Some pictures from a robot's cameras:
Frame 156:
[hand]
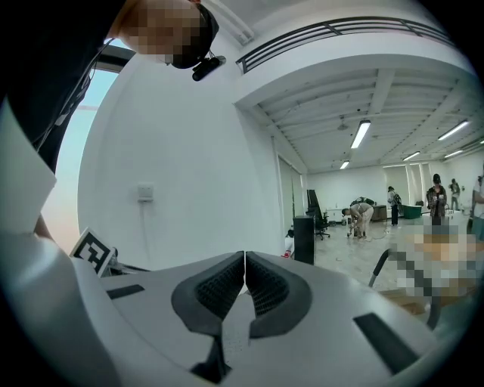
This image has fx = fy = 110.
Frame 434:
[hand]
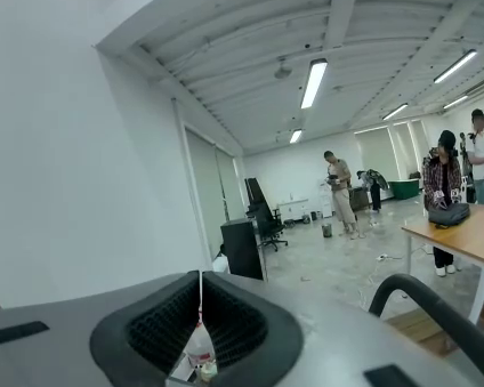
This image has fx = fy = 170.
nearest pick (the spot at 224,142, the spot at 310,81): spot at 310,81
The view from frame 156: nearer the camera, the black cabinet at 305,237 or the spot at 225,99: spot at 225,99
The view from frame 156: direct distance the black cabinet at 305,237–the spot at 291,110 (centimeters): 231
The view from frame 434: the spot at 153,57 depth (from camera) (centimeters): 127
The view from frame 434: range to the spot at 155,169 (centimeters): 128
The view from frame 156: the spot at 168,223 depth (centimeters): 60
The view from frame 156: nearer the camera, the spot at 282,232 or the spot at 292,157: spot at 282,232
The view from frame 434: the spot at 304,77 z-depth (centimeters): 232
